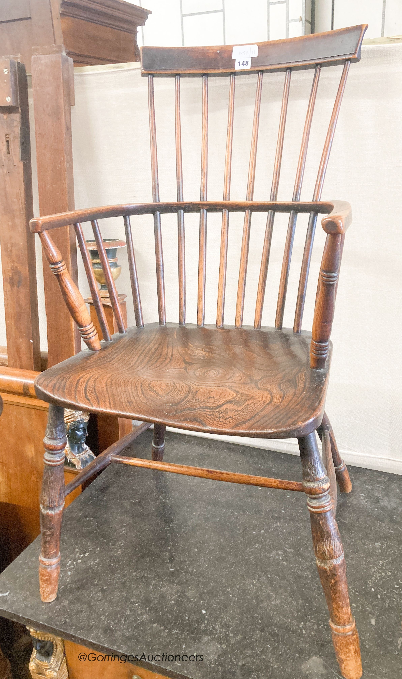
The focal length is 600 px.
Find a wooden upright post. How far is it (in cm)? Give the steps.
Position in the image: (56, 183)
Edge pixels: (53, 45), (61, 360)
Apparent span = sqrt((61 - 53)^2 + (360 - 45)^2) = 315 px
Real span ≈ 78.3 cm
Distance from the camera = focal length * real span / apparent span = 600 * 78.3 / 315 = 149.1 cm
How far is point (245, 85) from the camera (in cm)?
144.4
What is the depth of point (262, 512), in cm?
133.4
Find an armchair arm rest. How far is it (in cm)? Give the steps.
Position in the image: (208, 206)
Edge pixels: (29, 222), (350, 206)
Apparent span = sqrt((350 - 29)^2 + (222 - 206)^2) = 321 px
Real span ≈ 66.1 cm
Distance from the camera = focal length * real span / apparent span = 600 * 66.1 / 321 = 123.6 cm
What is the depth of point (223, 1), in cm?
197.2
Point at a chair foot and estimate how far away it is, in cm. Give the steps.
Position in the image: (51, 502)
Edge pixels: (47, 601), (56, 406)
Apparent span = sqrt((56 - 47)^2 + (601 - 406)^2) = 195 px
Real span ≈ 35.4 cm
Distance from the camera = focal length * real span / apparent span = 600 * 35.4 / 195 = 108.9 cm
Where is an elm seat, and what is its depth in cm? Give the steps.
Position in the image: (198, 380)
Edge pixels: (41, 374), (326, 384)
Apparent span = sqrt((326 - 41)^2 + (384 - 374)^2) = 285 px
Real span ≈ 49.8 cm
Distance from the camera = focal length * real span / apparent span = 600 * 49.8 / 285 = 104.8 cm
